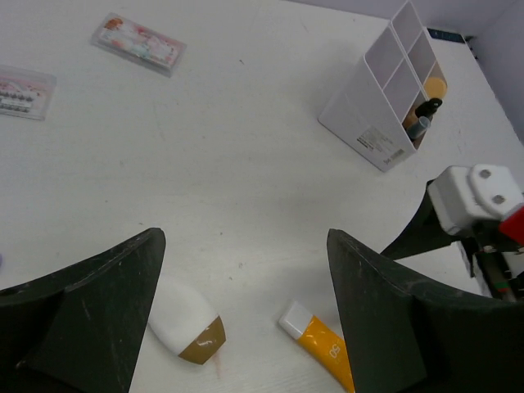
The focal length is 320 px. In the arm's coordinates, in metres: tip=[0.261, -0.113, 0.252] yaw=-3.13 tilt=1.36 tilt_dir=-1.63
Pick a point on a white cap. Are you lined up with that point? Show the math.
White cap: at (296, 320)
Spot straight below the gripper: (185, 304)
Error right in the image ~ 0.126 m
Error up in the image ~ -0.010 m
Image right, in the arm's axes = (cos(yaw), sin(yaw)) = (cos(-3.13), sin(-3.13)) = (-1.000, -0.012)
Image up, in the arm's axes = (-sin(yaw), cos(yaw)) = (0.012, -1.000)
Move = error right * image right + error up * image up = 0.126 * (-1.000, -0.012) + (-0.010) * (0.012, -1.000) = (-0.126, 0.008) m
Target = tip + move = (0.261, -0.113) + (-0.126, 0.008) = (0.135, -0.105) m
Length of the move = sqrt((-0.126)**2 + 0.008**2) = 0.126 m
Lined up (within 0.02 m)? 0.126 >= 0.02, so no
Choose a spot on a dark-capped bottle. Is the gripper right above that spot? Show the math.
Dark-capped bottle: at (422, 115)
Spot straight below the gripper: (185, 304)
Error right in the image ~ 0.309 m
Error up in the image ~ 0.275 m
Image right, in the arm's axes = (cos(yaw), sin(yaw)) = (cos(-3.13), sin(-3.13)) = (-1.000, -0.012)
Image up, in the arm's axes = (-sin(yaw), cos(yaw)) = (0.012, -1.000)
Move = error right * image right + error up * image up = 0.309 * (-1.000, -0.012) + 0.275 * (0.012, -1.000) = (-0.306, -0.279) m
Target = tip + move = (0.261, -0.113) + (-0.306, -0.279) = (-0.045, -0.392) m
Length of the move = sqrt((-0.306)**2 + (-0.279)**2) = 0.414 m
Lined up (within 0.02 m)? 0.414 >= 0.02, so no
